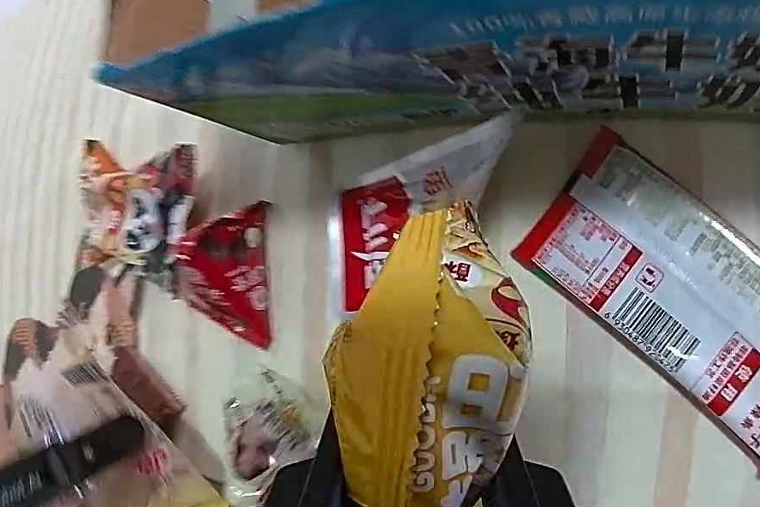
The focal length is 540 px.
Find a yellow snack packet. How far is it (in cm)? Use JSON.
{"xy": [427, 366], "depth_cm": 8.2}
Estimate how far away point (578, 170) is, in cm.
20.5
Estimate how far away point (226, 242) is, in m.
0.28
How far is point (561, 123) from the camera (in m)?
0.21
